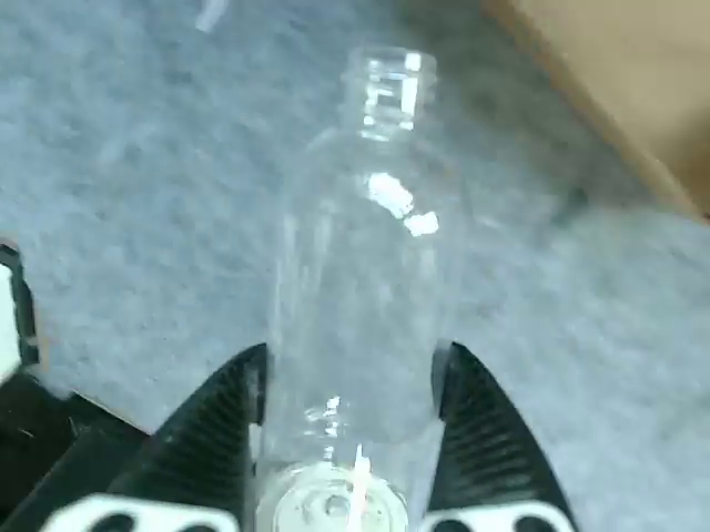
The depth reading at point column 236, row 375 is 4.2 in.
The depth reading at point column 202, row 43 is 7.2 in.
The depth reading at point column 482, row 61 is 7.2 in.
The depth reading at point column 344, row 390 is 5.2 in.
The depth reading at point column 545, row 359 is 8.9 in.
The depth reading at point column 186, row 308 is 8.6 in.
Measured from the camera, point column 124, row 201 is 8.0 in away.
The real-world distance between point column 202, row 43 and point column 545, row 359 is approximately 7.5 in.
